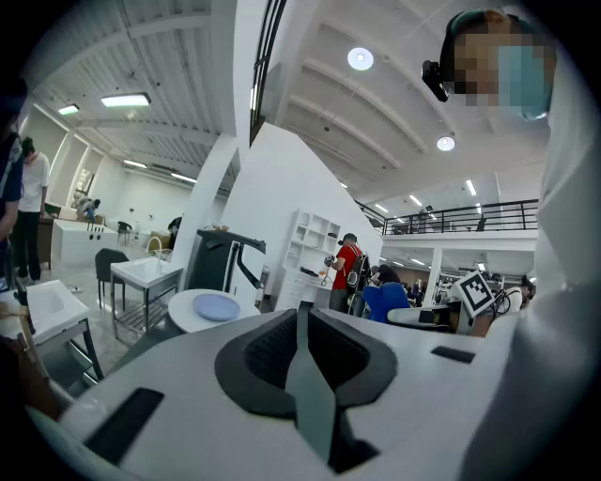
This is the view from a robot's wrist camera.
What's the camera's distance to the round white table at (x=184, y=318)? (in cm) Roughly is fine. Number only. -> 46
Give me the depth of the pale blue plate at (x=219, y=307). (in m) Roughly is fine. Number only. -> 0.63
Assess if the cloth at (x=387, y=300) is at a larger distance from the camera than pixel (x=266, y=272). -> no
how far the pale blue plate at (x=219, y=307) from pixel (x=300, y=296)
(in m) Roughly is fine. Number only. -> 1.78
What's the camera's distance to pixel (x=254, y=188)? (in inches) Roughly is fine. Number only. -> 103
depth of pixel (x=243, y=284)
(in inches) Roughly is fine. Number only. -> 50
